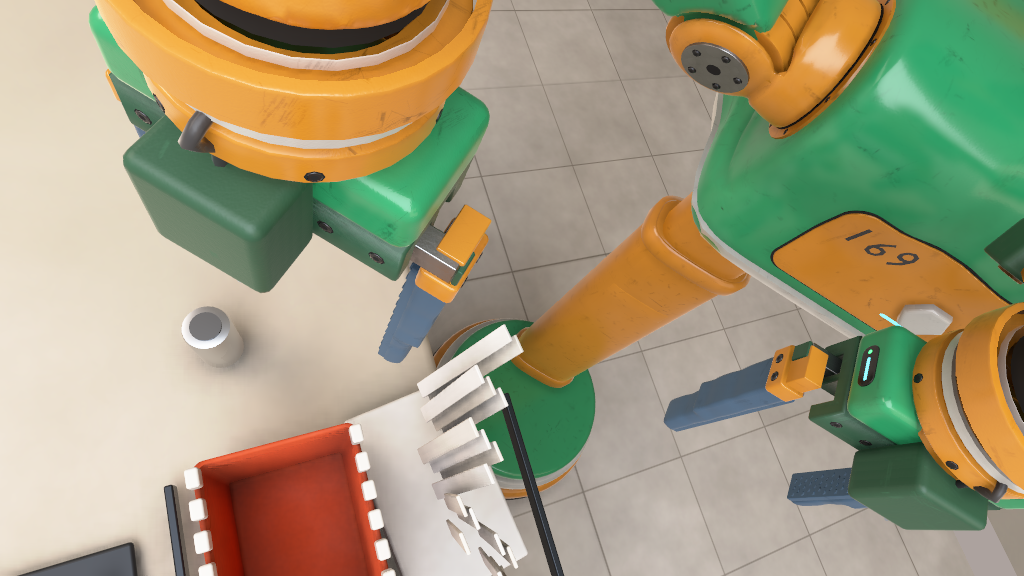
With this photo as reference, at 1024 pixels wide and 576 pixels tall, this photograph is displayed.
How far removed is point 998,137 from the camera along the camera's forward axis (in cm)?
30.1

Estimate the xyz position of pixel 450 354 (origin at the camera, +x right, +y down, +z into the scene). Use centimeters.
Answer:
(-13.7, 14.9, 133.1)

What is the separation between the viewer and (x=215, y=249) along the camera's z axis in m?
0.136

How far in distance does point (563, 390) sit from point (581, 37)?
51.01 inches

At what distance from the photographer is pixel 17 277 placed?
615 mm

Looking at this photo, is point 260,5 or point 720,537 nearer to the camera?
point 260,5

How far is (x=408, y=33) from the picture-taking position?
10.9cm

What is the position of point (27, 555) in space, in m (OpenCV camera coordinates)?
(-0.438, 0.242, 0.539)

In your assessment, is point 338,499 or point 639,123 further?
point 639,123

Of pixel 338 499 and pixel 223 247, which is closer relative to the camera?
pixel 223 247

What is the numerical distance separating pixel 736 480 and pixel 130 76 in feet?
5.672

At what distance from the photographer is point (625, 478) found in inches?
59.81

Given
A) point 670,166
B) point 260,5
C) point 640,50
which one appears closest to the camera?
point 260,5

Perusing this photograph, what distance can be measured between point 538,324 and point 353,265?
1.722 feet

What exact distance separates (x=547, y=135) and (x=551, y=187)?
184mm

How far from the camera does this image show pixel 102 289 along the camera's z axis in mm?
635

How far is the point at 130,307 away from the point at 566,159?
1.386 metres

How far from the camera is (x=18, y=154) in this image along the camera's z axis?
0.658 meters

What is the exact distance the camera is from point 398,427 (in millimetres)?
648

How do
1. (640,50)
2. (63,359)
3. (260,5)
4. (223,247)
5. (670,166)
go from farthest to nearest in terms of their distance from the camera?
(640,50)
(670,166)
(63,359)
(223,247)
(260,5)

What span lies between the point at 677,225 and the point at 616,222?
1.074m

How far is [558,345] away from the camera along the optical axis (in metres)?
1.148

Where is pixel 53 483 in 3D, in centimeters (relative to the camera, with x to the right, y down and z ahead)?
(-43.4, 18.5, 56.3)
